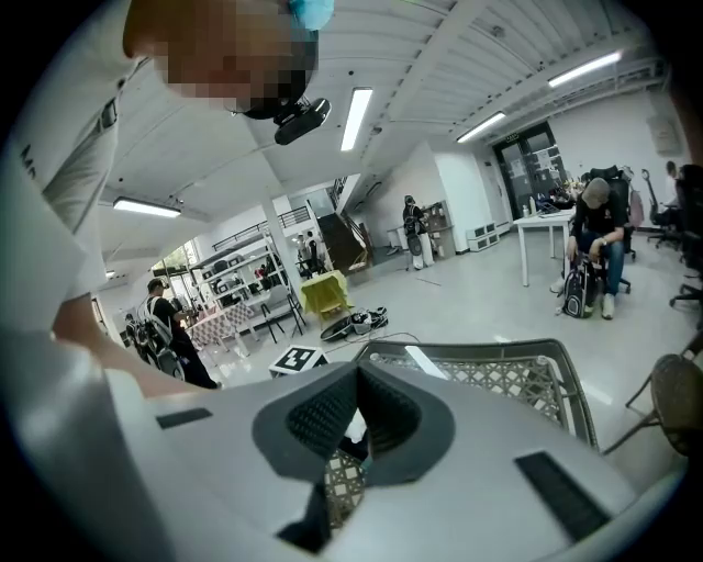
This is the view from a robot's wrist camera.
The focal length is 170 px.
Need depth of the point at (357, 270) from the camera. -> Around 3.91 metres.
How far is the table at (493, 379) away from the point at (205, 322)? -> Straight line: 3.21 metres.
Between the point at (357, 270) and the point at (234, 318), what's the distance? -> It comes to 2.70 metres.
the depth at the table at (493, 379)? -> Estimated at 0.29 metres.
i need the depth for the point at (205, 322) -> About 2.01 metres from the camera.
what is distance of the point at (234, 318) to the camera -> Maybe 2.24 metres.
